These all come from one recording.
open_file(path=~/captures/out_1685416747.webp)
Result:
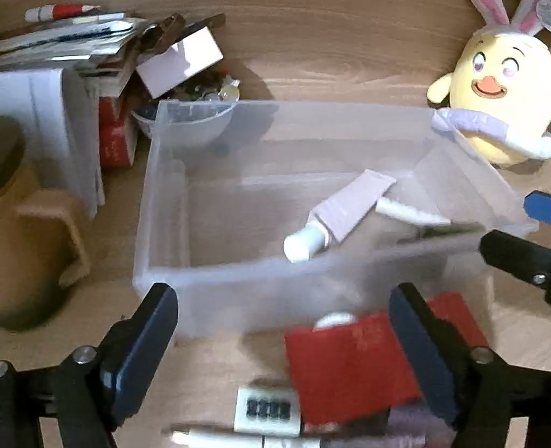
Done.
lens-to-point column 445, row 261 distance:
18.4 centimeters
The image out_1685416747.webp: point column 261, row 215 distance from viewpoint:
27.0 centimeters
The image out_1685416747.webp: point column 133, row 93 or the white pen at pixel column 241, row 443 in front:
the white pen at pixel column 241, row 443
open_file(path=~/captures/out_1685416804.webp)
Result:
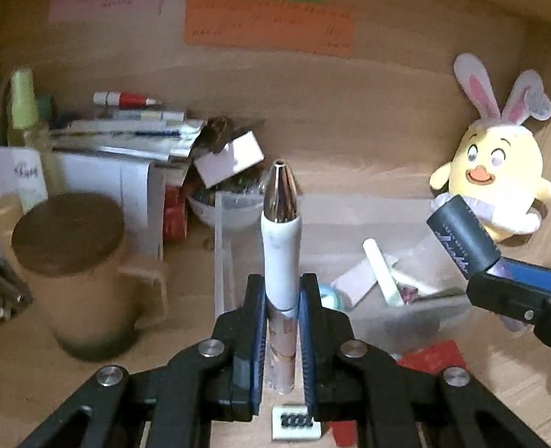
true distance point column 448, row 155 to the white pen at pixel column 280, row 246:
50.6 centimeters
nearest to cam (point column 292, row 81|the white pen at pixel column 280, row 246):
the white pen at pixel column 280, row 246
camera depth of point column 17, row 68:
29.5 centimeters
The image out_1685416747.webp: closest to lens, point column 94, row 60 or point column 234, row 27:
point column 94, row 60
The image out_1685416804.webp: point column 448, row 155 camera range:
49.3 centimeters
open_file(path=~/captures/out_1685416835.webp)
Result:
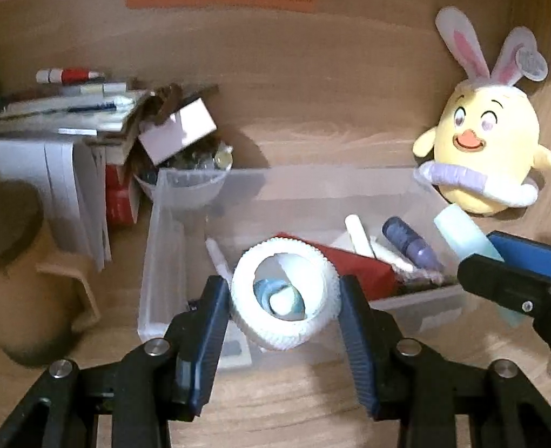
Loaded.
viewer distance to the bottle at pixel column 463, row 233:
14.0 centimeters
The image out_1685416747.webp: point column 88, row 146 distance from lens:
22.3 centimeters
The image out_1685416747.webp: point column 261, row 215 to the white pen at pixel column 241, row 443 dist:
17.5 centimeters
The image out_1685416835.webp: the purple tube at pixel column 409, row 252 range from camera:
30.3 centimeters
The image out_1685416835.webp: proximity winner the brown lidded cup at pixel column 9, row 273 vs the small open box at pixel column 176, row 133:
the brown lidded cup
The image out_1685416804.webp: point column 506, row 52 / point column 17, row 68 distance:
72.7 centimeters
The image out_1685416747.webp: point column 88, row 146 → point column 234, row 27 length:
19.7 centimeters
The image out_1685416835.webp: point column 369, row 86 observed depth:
39.2 centimeters
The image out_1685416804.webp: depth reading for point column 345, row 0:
33.6 centimeters
